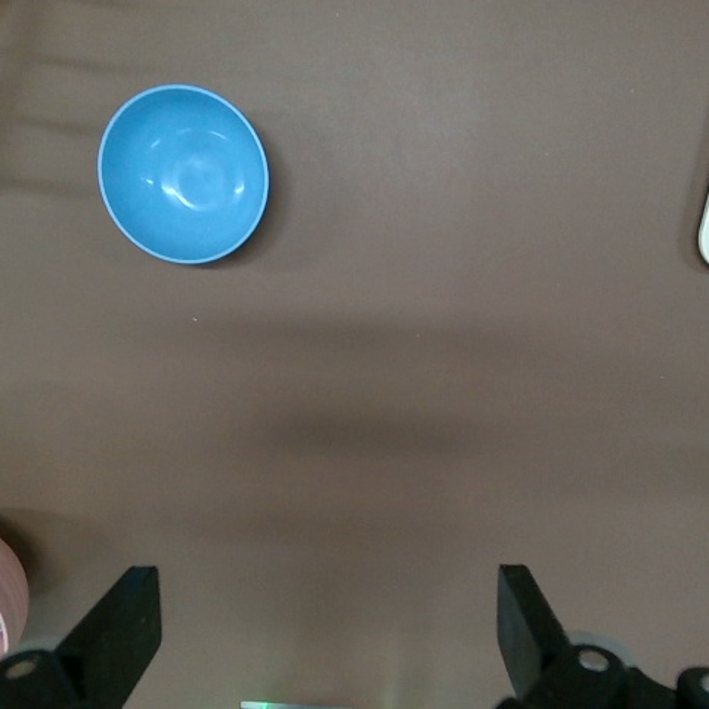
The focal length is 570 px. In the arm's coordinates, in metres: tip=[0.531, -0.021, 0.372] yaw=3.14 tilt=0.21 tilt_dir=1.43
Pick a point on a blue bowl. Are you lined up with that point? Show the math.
Blue bowl: at (182, 161)
Where the gripper would land: (366, 310)
Offset right in the picture ≈ -0.151 m
Offset up in the picture ≈ 0.133 m
Picture right, in the arm's axes = (cos(yaw), sin(yaw)) = (cos(3.14), sin(3.14)) = (-1.000, 0.002)
Picture up, in the arm's axes = (-sin(yaw), cos(yaw)) = (-0.002, -1.000)
Move = offset right * picture right + offset up * picture up = -0.151 * (-1.000, 0.002) + 0.133 * (-0.002, -1.000) = (0.151, -0.133) m
Goal = tip + move = (0.531, -0.021) + (0.151, -0.133) = (0.682, -0.154) m
Distance to move = sqrt(0.151^2 + (-0.133)^2) = 0.201 m
Lined up (within 0.02 m)? 0.201 >= 0.02, so no
